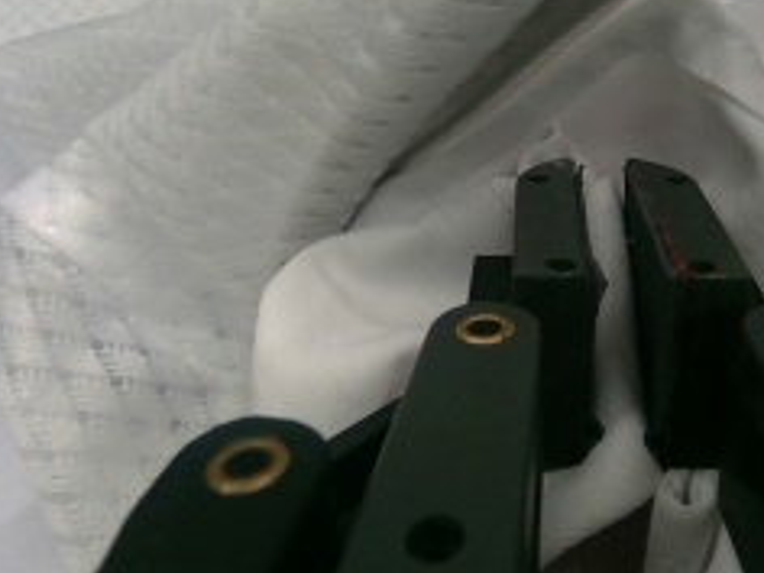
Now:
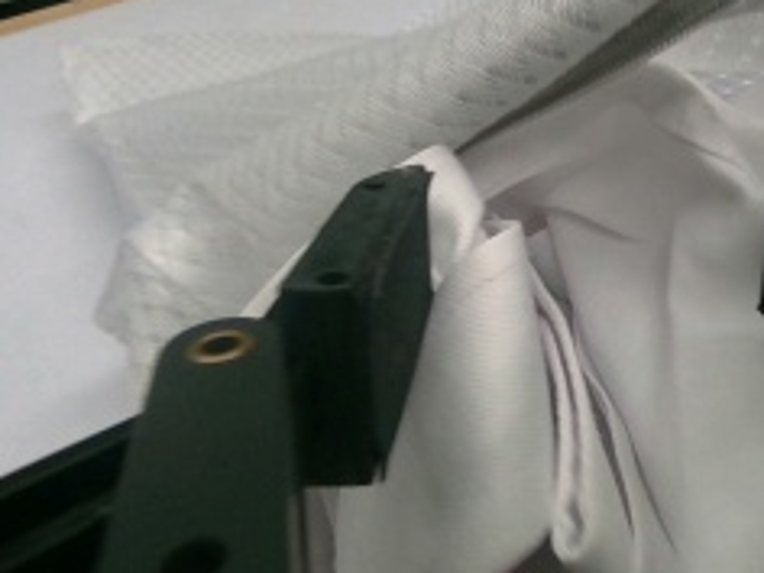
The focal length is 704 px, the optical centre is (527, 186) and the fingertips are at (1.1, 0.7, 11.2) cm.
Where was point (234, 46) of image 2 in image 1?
out of view
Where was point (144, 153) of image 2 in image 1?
[35, 95]
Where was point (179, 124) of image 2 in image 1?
[80, 56]
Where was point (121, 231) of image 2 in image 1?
out of view
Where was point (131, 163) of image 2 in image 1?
[19, 108]
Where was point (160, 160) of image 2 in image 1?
[54, 103]
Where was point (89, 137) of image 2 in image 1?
out of view
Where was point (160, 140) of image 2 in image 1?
[56, 77]
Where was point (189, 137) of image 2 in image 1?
[90, 72]
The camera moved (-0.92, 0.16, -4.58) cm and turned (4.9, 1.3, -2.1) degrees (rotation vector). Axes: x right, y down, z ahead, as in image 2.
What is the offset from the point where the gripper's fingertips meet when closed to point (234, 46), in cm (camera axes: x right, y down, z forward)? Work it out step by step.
Same point in image 1: out of view, so can't triangulate
Depth ≈ 31.5 cm
Right of the camera = (x − centre x) × depth ÷ focal length = (234 − 527) × 31.5 ÷ 704 = -13.1 cm
Down from the camera = (y − centre y) × depth ÷ focal length = (46 − 186) × 31.5 ÷ 704 = -6.3 cm
Offset = (right, down, depth) − fingertips = (-13.1, -6.3, 31.5) − (1.1, 0.7, 11.2) = (-14.2, -7.0, 20.3) cm
Between the fingers? no
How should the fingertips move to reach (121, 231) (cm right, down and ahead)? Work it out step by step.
Same point in image 1: out of view, so can't triangulate
Depth ≈ 25.1 cm
Right of the camera = (x − centre x) × depth ÷ focal length = (121 − 527) × 25.1 ÷ 704 = -14.5 cm
Down from the camera = (y − centre y) × depth ÷ focal length = (231 − 186) × 25.1 ÷ 704 = 1.6 cm
Offset = (right, down, depth) − fingertips = (-14.5, 1.6, 25.1) − (1.1, 0.7, 11.2) = (-15.6, 0.9, 13.9) cm
Between the fingers? no
